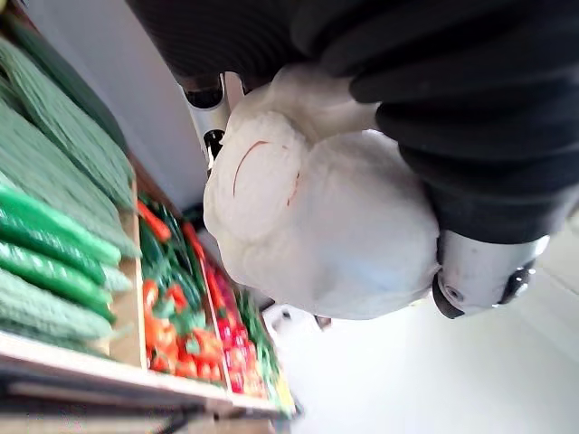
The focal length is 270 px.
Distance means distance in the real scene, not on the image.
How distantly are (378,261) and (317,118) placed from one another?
0.161 ft

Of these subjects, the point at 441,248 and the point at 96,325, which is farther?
the point at 96,325

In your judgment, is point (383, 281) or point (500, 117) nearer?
point (500, 117)

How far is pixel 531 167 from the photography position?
0.194ft

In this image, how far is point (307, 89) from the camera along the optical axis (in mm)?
86

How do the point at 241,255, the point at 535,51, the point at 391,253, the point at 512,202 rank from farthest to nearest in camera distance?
the point at 241,255 → the point at 391,253 → the point at 512,202 → the point at 535,51

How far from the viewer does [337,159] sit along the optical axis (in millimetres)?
84

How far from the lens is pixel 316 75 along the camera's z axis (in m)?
0.085

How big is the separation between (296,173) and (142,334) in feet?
1.731

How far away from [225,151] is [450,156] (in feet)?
0.246

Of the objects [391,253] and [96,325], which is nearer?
[391,253]

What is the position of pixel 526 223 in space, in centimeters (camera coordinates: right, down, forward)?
(6.0, -0.1, 7.1)

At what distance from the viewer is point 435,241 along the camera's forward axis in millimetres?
88

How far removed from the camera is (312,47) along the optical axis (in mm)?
62

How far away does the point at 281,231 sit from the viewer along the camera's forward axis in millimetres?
94

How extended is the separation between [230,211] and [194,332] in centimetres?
72.7

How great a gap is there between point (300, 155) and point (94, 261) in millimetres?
476

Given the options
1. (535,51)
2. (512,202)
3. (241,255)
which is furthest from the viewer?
(241,255)

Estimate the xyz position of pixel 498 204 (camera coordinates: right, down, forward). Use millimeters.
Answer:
(51, -5, 70)

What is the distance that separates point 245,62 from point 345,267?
7.4 cm

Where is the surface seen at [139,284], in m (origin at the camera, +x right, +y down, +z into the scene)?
(-0.318, 0.118, 0.552)

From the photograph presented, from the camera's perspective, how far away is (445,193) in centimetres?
7.8

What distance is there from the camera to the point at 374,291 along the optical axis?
9.1 centimetres
